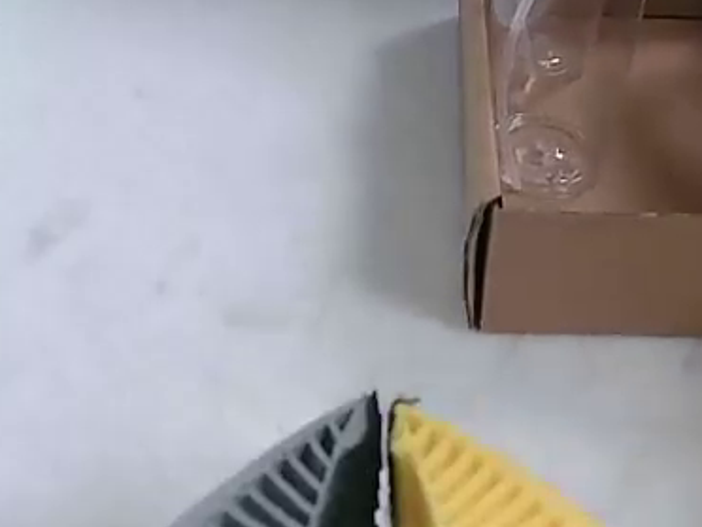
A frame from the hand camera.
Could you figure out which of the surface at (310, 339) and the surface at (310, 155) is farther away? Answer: Probably the surface at (310, 155).
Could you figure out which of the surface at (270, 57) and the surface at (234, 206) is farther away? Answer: Probably the surface at (270, 57).
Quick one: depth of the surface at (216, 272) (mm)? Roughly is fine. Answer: 310 mm or so.
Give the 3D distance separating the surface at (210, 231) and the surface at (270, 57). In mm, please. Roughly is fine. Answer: It comes to 102 mm.
